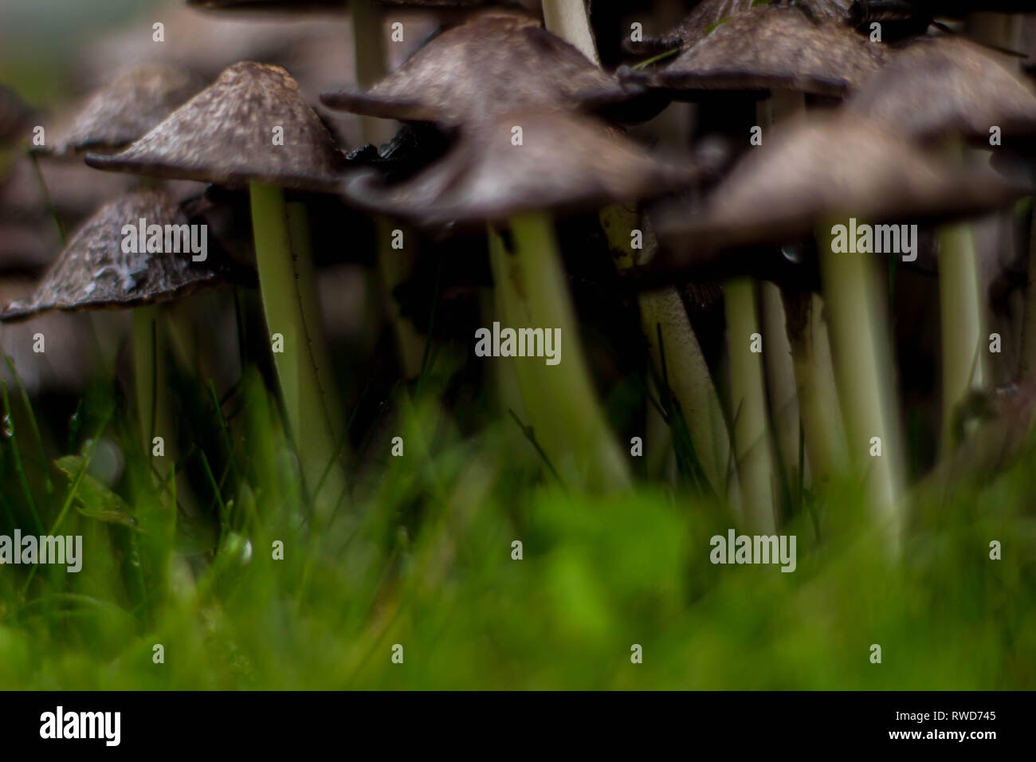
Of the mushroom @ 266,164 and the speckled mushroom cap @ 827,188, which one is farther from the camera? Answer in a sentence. Of the speckled mushroom cap @ 827,188 and the mushroom @ 266,164, the camera is farther from the mushroom.
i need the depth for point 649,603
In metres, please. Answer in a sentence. Relative to the camera, point 649,603 sits at a depth of 0.252 metres.
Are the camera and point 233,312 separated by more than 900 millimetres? nope
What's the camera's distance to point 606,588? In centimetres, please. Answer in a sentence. Looking through the camera, point 606,588 is about 23.7 centimetres away.
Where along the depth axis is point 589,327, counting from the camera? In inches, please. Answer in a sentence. From the viewpoint of this photo, point 589,327 is 13.3 inches away.
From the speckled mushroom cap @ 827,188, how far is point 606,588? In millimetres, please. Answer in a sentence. The actual distance between the speckled mushroom cap @ 827,188 and point 606,588 is close to 70 millimetres.
